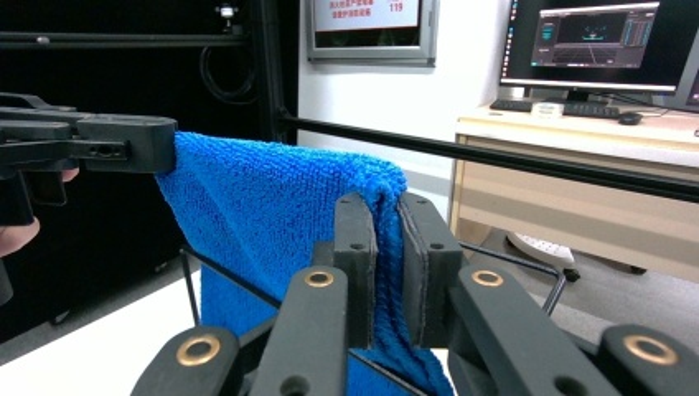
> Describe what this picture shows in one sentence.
Dark gripper jaws in the foreground hold a blue towel by a thin black rack, while another gripper holds it at the left, with a monitor on a desk in the background.
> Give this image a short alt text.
Two grippers holding a blue towel
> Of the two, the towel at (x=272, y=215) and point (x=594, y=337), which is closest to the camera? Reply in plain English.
Looking at the towel at (x=272, y=215) and point (x=594, y=337), what sits nearer the lens is the towel at (x=272, y=215).
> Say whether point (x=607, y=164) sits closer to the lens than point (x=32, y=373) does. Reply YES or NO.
NO
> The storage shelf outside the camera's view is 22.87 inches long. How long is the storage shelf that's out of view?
22.87 inches
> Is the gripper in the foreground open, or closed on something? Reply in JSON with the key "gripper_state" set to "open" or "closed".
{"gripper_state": "closed"}
